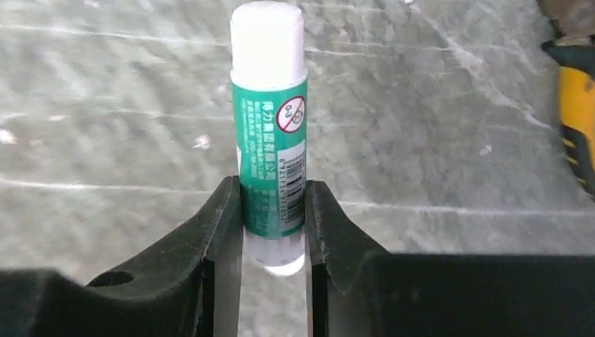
How much distance separates the camera from the surface at (304, 86)? (in inches)
Answer:
Depth: 4.7 inches.
Is the surface at (159, 274) in front of the surface at (367, 139), as seen from the camera? Yes or no?
Answer:
yes
From where this photo was taken, how far away is the surface at (340, 145)? (in inches)
Answer:
The surface at (340, 145) sits about 8.8 inches away.
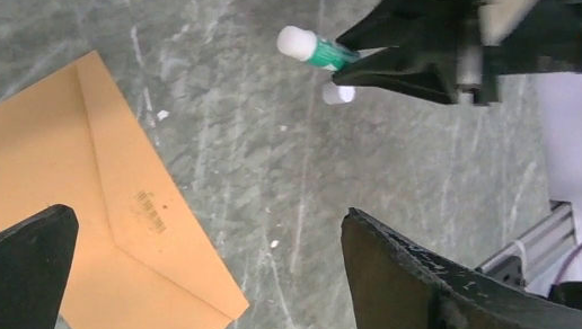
How much distance separates the camera from the surface at (459, 305)? (in inches)
Answer:
Depth: 3.2 inches.
Is the surface at (130, 0) in front of the surface at (231, 44), as seen from the camera? Yes or no?
Answer:
yes
From where this photo was taken, how far away is the surface at (333, 86)? (in inches)
Answer:
The surface at (333, 86) sits about 16.9 inches away.
